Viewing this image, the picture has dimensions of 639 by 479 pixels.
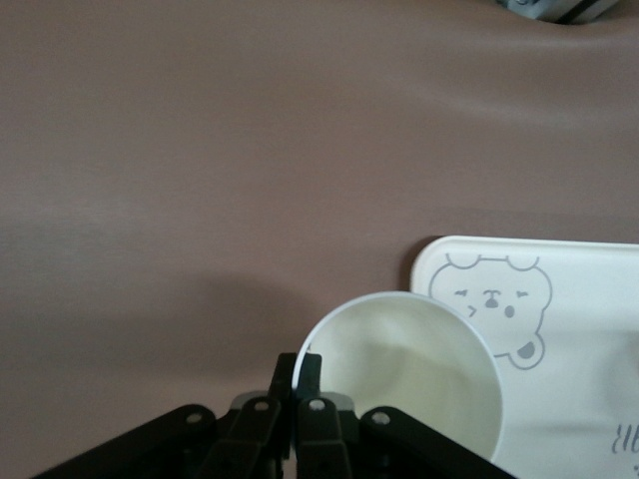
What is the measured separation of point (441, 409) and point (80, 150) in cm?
27.8

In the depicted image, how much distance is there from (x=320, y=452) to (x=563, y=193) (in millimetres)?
309

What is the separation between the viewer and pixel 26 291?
0.261 m

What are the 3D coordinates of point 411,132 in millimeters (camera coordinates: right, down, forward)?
(68, -86, 296)

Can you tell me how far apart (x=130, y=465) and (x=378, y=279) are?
0.721ft

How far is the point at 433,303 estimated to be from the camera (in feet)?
0.501

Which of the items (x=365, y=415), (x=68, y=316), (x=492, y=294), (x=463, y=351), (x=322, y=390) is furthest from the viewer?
(x=492, y=294)

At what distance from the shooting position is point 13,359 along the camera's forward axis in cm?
25.9

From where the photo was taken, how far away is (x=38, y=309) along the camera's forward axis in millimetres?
261

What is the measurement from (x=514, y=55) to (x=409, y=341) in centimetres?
25.7

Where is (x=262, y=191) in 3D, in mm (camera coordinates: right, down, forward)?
(-44, -38, 282)

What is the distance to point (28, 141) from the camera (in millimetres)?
263

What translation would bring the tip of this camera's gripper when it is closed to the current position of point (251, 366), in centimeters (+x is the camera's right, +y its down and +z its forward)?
(-4.1, 2.7, 11.5)

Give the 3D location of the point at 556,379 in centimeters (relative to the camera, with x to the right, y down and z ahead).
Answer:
(18.6, 10.8, 30.5)

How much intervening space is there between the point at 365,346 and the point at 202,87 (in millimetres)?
213

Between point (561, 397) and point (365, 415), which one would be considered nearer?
point (365, 415)

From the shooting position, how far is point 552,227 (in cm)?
30.9

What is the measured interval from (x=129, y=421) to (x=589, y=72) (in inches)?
17.54

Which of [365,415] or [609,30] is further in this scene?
[609,30]

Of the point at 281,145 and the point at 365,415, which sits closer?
the point at 365,415

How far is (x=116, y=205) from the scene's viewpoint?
26.9cm

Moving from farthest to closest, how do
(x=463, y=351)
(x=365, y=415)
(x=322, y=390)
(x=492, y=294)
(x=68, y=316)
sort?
(x=492, y=294) > (x=68, y=316) > (x=322, y=390) > (x=463, y=351) > (x=365, y=415)

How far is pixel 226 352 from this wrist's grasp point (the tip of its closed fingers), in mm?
128

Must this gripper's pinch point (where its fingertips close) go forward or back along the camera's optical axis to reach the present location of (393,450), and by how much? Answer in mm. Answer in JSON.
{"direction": "back", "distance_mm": 65}

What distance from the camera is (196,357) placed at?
274mm

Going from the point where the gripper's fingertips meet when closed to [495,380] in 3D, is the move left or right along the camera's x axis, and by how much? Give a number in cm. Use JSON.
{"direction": "right", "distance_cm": 7.7}

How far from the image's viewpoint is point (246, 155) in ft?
0.921
